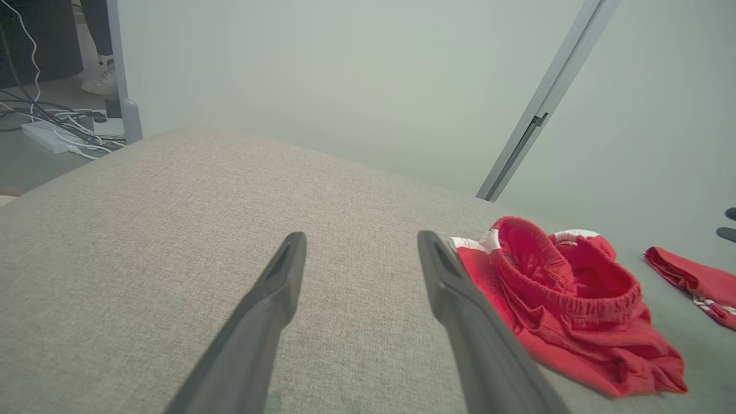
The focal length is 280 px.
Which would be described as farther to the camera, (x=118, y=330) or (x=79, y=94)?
(x=79, y=94)

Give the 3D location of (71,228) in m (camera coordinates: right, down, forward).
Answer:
(-0.230, 0.021, 0.211)

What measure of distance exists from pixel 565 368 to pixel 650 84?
740 mm

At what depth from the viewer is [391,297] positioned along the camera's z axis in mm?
230

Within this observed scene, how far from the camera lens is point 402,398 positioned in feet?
0.56

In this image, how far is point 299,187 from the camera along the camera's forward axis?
337mm

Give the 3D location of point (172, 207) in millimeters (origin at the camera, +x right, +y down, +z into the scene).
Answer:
(-177, 6, 255)

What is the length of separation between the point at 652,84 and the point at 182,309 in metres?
0.93

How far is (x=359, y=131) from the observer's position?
70.2 centimetres

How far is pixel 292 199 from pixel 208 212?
0.08 metres

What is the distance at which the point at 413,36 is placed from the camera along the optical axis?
23.18 inches

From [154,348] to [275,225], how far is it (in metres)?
0.13

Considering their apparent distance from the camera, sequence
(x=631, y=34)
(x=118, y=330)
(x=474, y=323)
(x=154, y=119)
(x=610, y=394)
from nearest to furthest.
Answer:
(x=474, y=323) < (x=118, y=330) < (x=610, y=394) < (x=631, y=34) < (x=154, y=119)

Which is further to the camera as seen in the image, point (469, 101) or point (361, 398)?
point (469, 101)

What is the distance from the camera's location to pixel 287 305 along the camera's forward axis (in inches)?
3.10

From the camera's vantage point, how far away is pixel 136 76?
0.65 metres

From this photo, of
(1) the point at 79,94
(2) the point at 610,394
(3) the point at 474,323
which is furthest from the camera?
(1) the point at 79,94

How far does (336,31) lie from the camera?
589 millimetres

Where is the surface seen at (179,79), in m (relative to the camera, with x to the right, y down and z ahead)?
(-0.437, -0.283, 0.650)

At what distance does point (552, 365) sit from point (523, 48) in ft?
2.03

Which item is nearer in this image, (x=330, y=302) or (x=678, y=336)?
(x=330, y=302)

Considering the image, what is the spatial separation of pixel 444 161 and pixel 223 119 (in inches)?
22.10

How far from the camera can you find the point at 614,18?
1.814 ft
